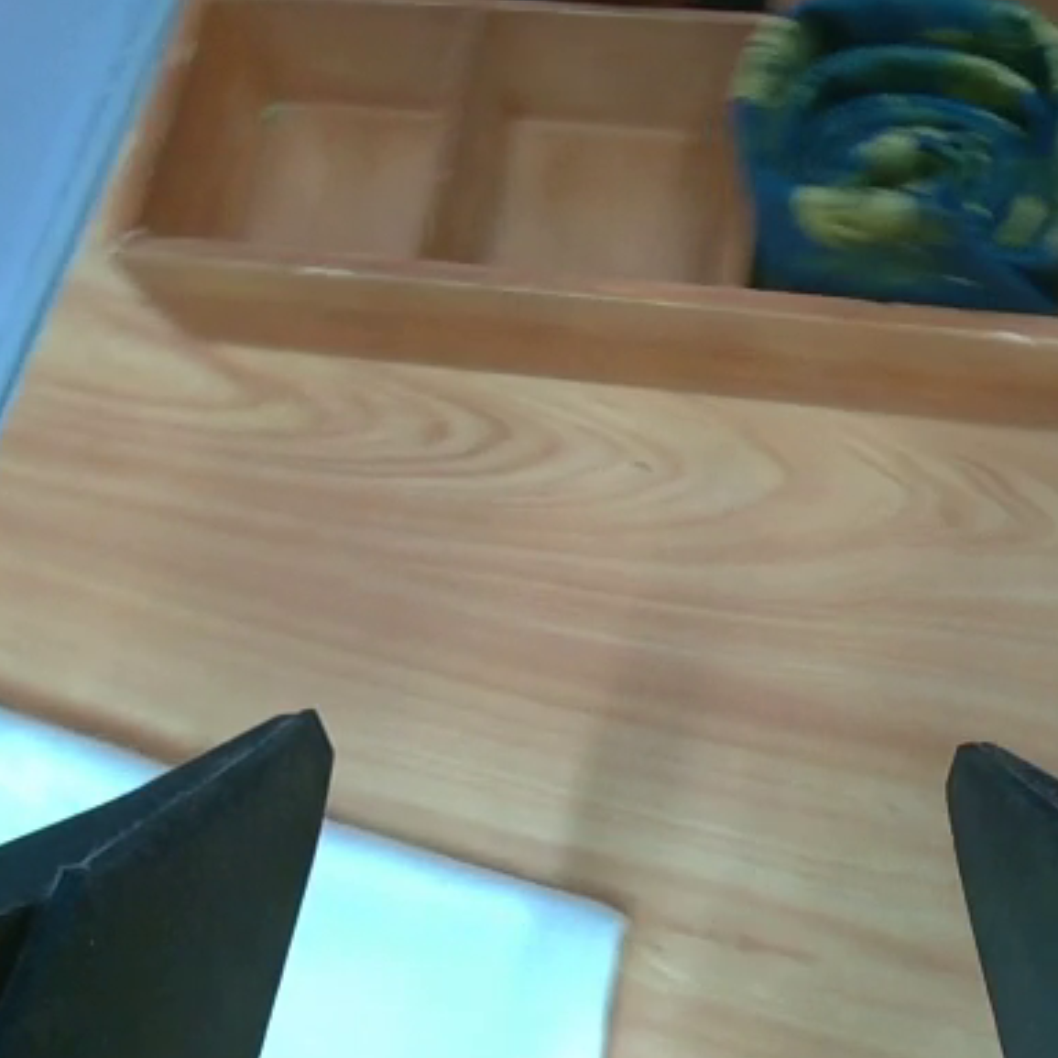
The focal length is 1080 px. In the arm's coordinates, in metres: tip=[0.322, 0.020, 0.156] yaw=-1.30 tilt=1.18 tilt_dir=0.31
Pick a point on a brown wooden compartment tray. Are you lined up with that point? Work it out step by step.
Brown wooden compartment tray: pixel (394, 163)
Where the gripper would land if lowered straight down: (693, 858)
Offset right in the picture ≈ -0.096 m
Offset up in the picture ≈ 0.215 m
Picture right, in the arm's axes = (cos(yaw), sin(yaw)) = (cos(-1.30), sin(-1.30)) = (0.267, -0.964)
Picture up, in the arm's axes = (-sin(yaw), cos(yaw)) = (0.964, 0.267)
Move = offset right * picture right + offset up * picture up = -0.096 * (0.267, -0.964) + 0.215 * (0.964, 0.267) = (0.182, 0.150) m
Goal = tip + move = (0.322, 0.020) + (0.182, 0.150) = (0.504, 0.170) m
Distance to move = sqrt(0.182^2 + 0.150^2) = 0.236 m
Lined up (within 0.02 m)? 0.236 >= 0.02, so no
